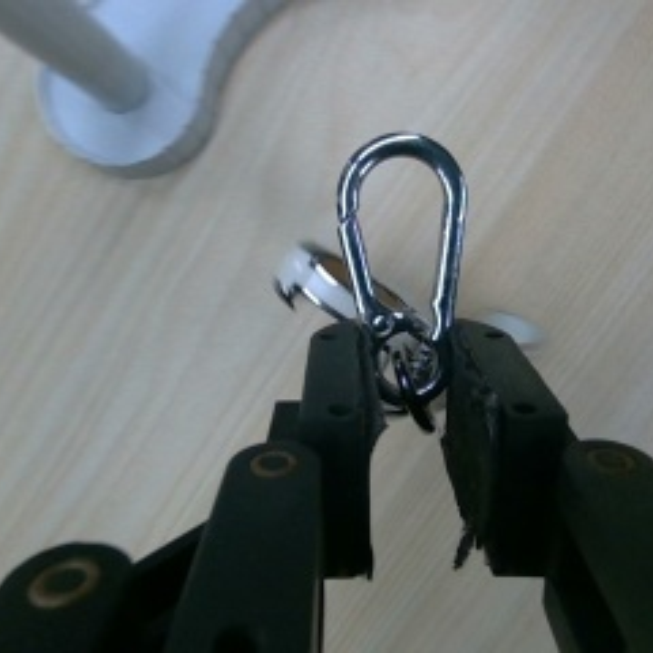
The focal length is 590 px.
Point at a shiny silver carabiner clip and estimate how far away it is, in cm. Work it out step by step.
Pixel: (384, 319)
Edge pixels: (349, 269), (458, 269)
Span in the image = 458 - 349 = 109 px
Actual span ≈ 2.0 cm
Distance from the camera = focal length · actual span / span in the image = 590 · 2.0 / 109 = 10.8 cm
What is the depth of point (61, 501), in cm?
21.8
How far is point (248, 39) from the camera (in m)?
0.209
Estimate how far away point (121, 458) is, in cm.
21.6
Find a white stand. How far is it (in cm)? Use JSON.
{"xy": [137, 55], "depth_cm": 20.0}
